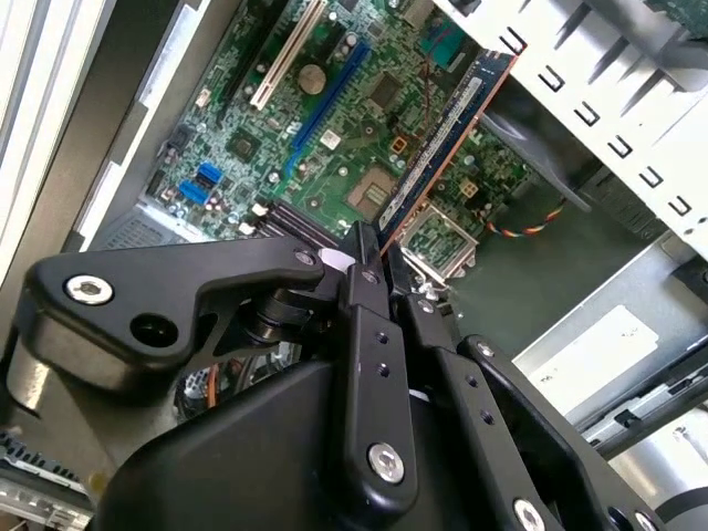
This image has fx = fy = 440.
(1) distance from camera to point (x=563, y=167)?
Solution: Its depth is about 21 cm.
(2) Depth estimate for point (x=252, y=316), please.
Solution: Its depth is about 10 cm.
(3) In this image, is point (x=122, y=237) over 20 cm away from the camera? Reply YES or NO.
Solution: YES
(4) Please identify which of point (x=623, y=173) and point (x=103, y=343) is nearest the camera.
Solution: Point (x=103, y=343), by the look of it.
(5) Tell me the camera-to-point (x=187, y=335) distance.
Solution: It's about 7 cm away.
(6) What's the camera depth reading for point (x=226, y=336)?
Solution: It's 10 cm away.
